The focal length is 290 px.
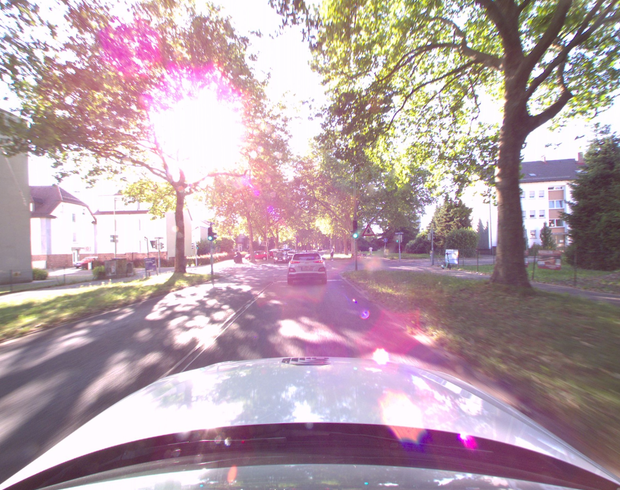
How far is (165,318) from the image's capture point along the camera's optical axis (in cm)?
676

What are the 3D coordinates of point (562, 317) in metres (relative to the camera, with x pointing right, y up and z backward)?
(4.61, -1.31, -5.42)

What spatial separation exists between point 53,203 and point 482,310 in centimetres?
5363

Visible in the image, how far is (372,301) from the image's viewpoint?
862cm

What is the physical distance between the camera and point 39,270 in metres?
20.3

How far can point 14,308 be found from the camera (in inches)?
300

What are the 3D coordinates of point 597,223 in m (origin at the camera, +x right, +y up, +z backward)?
(17.21, 1.23, -17.89)

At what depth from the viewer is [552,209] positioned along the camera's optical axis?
4196 centimetres

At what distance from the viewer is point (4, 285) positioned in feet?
54.6

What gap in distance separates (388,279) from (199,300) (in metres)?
7.70

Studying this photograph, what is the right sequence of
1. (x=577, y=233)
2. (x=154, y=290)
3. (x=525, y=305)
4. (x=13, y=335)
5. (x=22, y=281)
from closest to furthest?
(x=13, y=335), (x=525, y=305), (x=154, y=290), (x=22, y=281), (x=577, y=233)

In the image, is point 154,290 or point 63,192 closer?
point 154,290

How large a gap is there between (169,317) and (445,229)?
4566cm

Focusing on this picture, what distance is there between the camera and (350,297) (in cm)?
934

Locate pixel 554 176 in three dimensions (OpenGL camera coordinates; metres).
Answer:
(34.01, 9.42, -41.39)

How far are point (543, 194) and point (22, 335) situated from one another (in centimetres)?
5357

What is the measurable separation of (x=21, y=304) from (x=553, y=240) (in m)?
52.8

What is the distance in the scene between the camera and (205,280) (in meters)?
15.5

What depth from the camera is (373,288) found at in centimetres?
1013

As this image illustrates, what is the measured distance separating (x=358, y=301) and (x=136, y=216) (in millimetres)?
40345

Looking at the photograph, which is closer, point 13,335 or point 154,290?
point 13,335

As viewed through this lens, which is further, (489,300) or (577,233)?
(577,233)

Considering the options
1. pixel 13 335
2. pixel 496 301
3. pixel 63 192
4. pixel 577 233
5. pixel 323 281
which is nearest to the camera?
pixel 13 335
